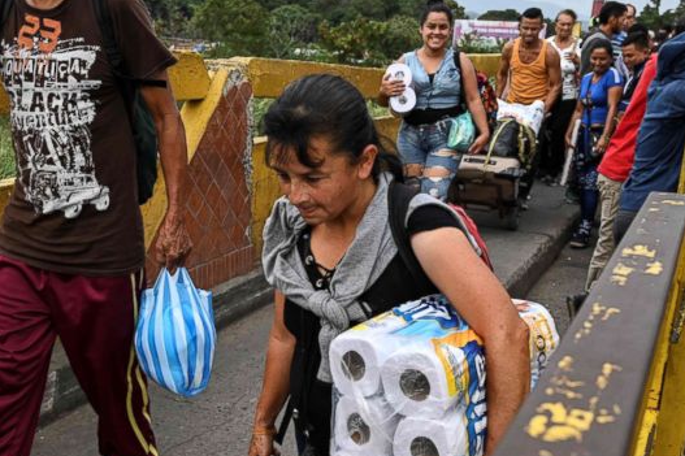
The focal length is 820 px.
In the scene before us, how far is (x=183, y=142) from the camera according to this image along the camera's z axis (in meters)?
2.84

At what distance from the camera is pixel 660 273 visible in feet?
4.67

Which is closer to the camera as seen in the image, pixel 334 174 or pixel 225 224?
pixel 334 174

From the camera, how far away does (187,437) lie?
3521 mm

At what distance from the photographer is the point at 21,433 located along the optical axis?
242 cm

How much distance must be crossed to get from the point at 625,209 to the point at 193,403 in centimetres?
253

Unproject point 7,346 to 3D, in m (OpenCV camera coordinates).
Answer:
(-1.05, 0.37, 2.45)

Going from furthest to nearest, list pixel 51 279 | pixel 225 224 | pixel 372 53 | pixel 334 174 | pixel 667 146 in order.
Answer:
pixel 372 53 > pixel 225 224 > pixel 667 146 > pixel 51 279 > pixel 334 174

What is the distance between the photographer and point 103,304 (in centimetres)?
260

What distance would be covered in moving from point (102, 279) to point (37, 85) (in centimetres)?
64

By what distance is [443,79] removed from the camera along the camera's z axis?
5527 millimetres

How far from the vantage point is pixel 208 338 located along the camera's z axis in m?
2.66

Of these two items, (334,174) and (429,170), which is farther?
(429,170)

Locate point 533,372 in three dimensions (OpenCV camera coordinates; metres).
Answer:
(0.40, 0.31, 1.76)

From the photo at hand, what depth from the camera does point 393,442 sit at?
144 cm

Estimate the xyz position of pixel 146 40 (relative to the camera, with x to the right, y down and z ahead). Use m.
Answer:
(-0.62, -0.58, 2.57)

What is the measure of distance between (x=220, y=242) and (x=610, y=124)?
11.9 feet

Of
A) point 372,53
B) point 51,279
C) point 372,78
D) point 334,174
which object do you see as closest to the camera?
point 334,174

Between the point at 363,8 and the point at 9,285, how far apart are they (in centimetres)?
6995

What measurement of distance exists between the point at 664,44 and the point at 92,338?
10.2 ft

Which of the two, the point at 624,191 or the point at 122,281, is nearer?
the point at 122,281

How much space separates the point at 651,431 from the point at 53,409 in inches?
110

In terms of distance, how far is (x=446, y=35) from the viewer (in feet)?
18.5
